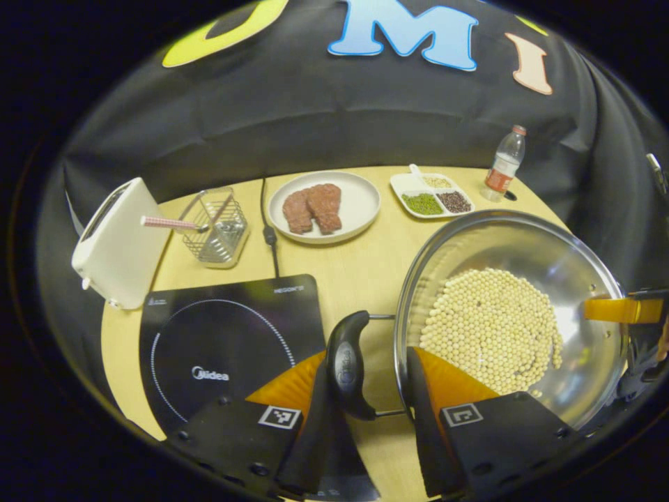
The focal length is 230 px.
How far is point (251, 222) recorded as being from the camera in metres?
0.42

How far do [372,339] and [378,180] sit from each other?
15.49 inches

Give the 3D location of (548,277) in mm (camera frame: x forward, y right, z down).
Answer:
(174, 257, 36)

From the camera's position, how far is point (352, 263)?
0.33 metres

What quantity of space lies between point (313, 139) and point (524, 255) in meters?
0.48

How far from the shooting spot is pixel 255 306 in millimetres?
241

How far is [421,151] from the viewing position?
0.49 m

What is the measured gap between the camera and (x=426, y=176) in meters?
0.47

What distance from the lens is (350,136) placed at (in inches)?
17.94

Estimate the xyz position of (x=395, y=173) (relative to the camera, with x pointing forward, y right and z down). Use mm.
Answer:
(507, 146, -220)

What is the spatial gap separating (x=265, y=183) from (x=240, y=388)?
488 mm

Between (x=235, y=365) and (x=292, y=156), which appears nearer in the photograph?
(x=235, y=365)

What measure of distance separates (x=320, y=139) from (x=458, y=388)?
539 mm

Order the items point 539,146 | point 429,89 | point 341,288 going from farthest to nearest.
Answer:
point 539,146 → point 429,89 → point 341,288

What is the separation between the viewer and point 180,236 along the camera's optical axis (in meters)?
0.41

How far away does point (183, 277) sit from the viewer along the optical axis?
0.33m

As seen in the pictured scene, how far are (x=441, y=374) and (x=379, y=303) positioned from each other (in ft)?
0.63

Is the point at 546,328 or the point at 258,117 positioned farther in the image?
the point at 258,117

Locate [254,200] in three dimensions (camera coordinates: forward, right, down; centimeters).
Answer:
(46.5, -18.1, -12.6)

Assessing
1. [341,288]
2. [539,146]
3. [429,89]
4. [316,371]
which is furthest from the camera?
[539,146]

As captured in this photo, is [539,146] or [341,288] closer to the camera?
[341,288]

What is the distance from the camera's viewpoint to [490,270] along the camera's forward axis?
210 millimetres

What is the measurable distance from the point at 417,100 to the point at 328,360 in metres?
0.57
